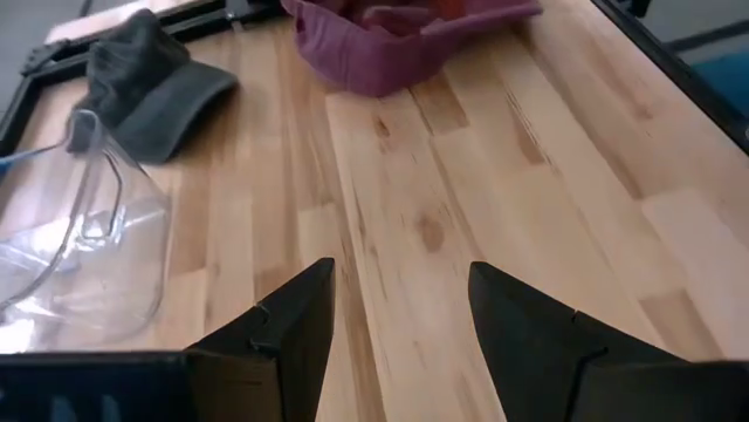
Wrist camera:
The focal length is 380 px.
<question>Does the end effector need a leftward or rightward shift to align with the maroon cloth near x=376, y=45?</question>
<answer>left</answer>
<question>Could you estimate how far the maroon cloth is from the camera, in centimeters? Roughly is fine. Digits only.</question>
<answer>36</answer>
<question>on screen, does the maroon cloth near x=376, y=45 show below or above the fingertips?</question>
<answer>above</answer>
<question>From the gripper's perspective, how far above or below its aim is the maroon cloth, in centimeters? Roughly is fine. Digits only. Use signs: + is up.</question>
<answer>8</answer>
